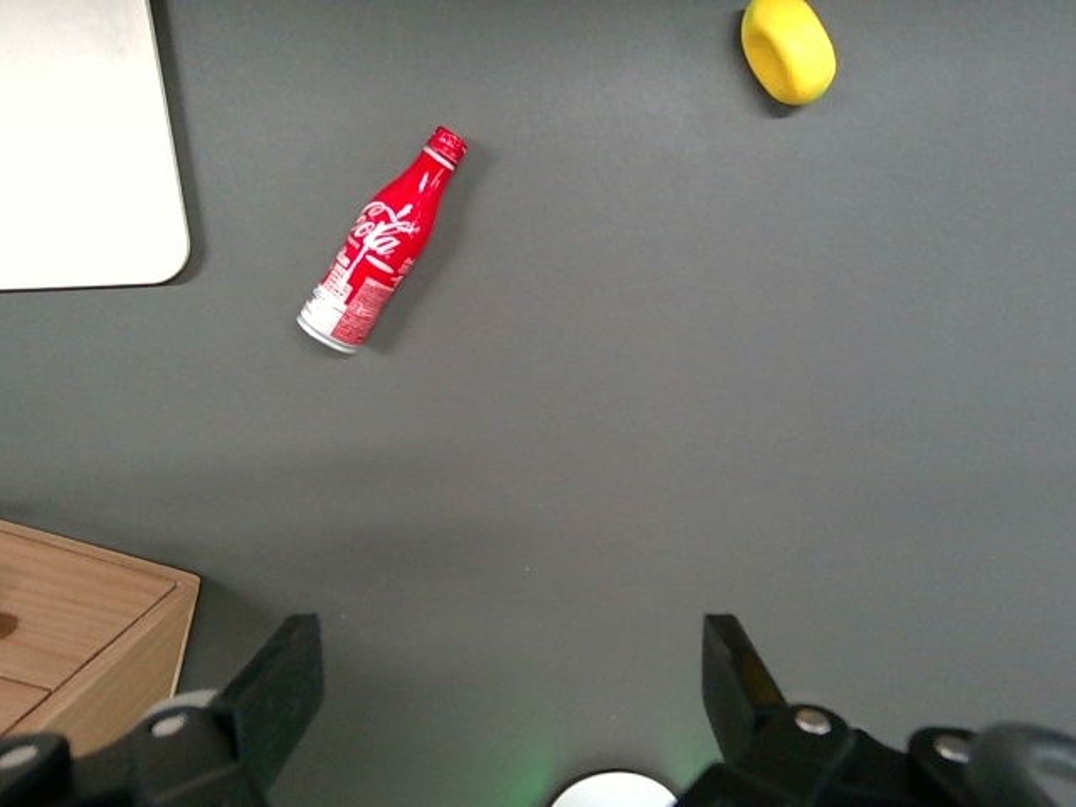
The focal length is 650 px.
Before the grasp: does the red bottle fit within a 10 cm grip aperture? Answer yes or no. Yes
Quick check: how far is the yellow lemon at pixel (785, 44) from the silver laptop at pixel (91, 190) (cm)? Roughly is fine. 55 cm
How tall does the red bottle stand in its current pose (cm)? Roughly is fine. 5 cm
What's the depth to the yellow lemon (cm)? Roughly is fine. 47 cm
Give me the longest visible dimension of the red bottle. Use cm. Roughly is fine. 18 cm
